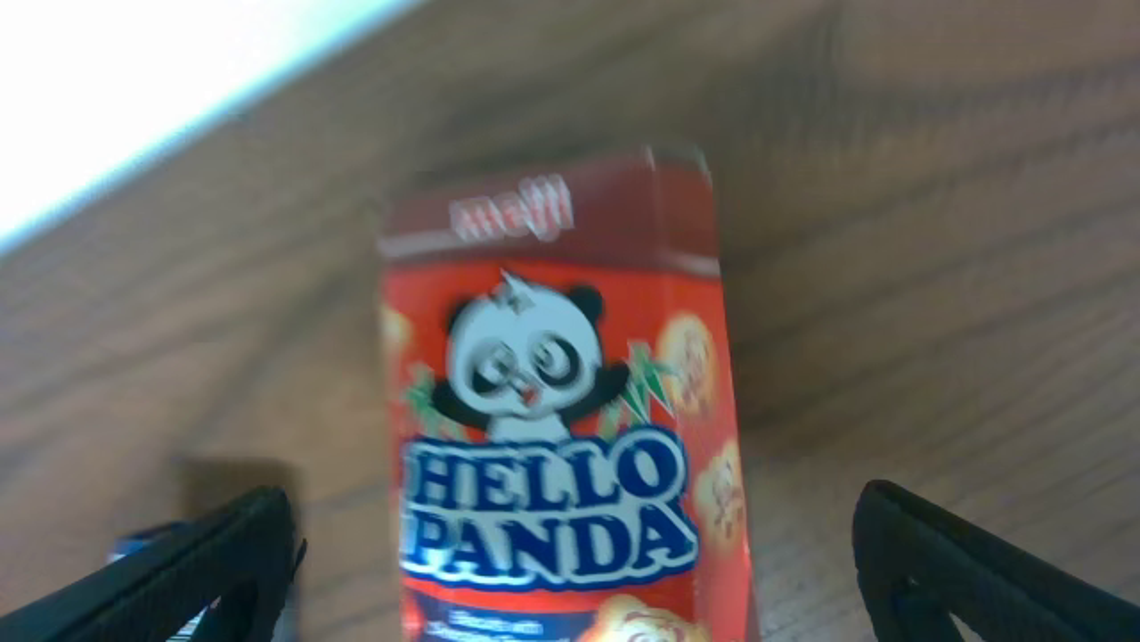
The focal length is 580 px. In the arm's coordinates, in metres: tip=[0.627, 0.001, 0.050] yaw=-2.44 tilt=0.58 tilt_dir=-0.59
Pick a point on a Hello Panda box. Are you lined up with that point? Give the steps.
Hello Panda box: pixel (572, 523)
Where the gripper would land: (575, 515)
Error right in the picture: about -0.001 m
Error up in the picture: about -0.002 m
Picture right, in the arm's axes = (cos(yaw), sin(yaw)) = (cos(-2.44), sin(-2.44)) = (-0.764, -0.645)
Picture up, in the arm's axes = (-sin(yaw), cos(yaw)) = (0.645, -0.764)
Move = error right * picture right + error up * picture up = -0.001 * (-0.764, -0.645) + (-0.002) * (0.645, -0.764) = (-0.001, 0.002) m
New position = tip + move = (0.627, 0.001) + (-0.001, 0.002) = (0.626, 0.003) m
Distance to move = sqrt((-0.001)^2 + 0.002^2) = 0.002 m
Lined up (within 0.02 m)? 0.002 < 0.02, so yes
